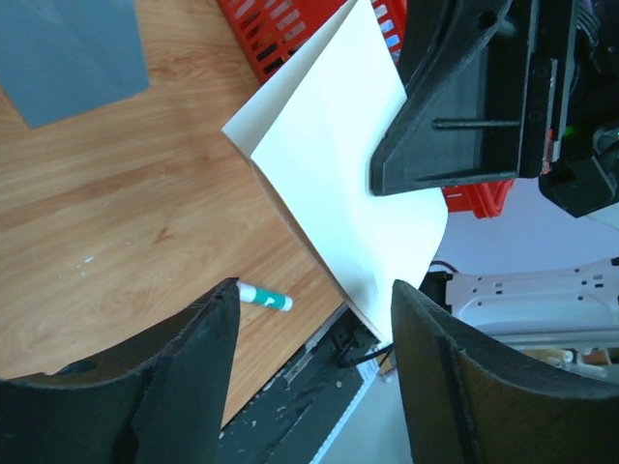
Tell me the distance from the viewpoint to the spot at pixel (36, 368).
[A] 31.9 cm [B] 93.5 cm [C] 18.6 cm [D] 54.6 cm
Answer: [A]
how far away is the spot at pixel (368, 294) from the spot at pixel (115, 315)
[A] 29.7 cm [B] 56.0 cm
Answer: [A]
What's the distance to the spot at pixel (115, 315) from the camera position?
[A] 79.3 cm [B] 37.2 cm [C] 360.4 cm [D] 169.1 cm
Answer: [B]
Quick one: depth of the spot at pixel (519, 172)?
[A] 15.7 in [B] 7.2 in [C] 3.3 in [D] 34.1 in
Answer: [B]
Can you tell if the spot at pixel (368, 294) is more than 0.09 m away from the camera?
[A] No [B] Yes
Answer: [B]
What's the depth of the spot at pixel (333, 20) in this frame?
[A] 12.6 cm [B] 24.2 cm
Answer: [A]
